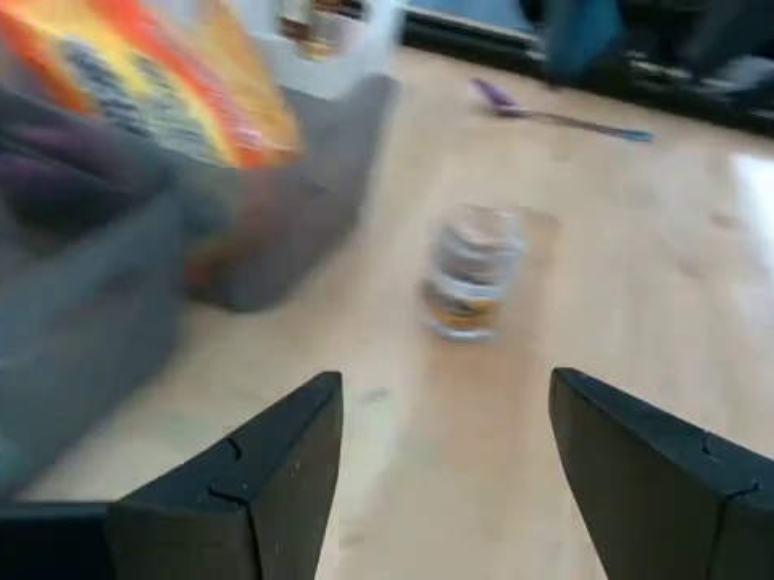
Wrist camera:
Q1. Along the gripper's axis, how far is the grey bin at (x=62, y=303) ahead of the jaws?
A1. 45 mm

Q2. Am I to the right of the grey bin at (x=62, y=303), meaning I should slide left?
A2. yes

